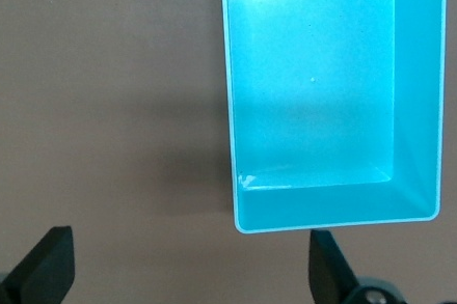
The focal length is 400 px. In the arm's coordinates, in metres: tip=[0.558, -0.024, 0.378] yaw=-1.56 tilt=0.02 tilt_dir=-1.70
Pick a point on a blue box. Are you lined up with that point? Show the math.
Blue box: pixel (335, 24)
Going straight down, the gripper lands at: (205, 105)
Error right in the picture ~ 0.174 m
Error up in the picture ~ 0.105 m
Picture right, in the arm's axes = (cos(yaw), sin(yaw)) = (cos(-1.56), sin(-1.56)) = (0.011, -1.000)
Picture up, in the arm's axes = (-sin(yaw), cos(yaw)) = (1.000, 0.011)
Move = error right * picture right + error up * picture up = 0.174 * (0.011, -1.000) + 0.105 * (1.000, 0.011) = (0.107, -0.173) m
Target = tip + move = (0.558, -0.024) + (0.107, -0.173) = (0.665, -0.197) m
Length of the move = sqrt(0.107**2 + (-0.173)**2) = 0.203 m
Lined up (within 0.02 m)? 0.203 >= 0.02, so no
